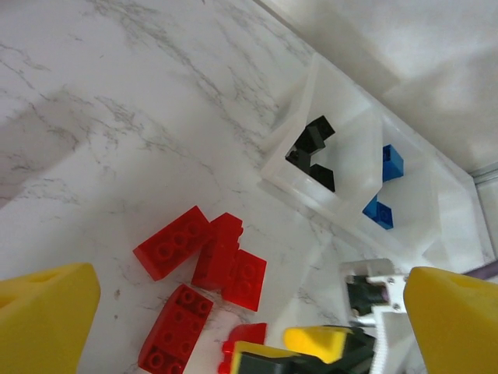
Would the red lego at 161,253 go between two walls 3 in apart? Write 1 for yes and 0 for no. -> 1
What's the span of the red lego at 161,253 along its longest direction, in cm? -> about 6.6 cm
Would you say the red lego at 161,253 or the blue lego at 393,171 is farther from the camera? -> the blue lego
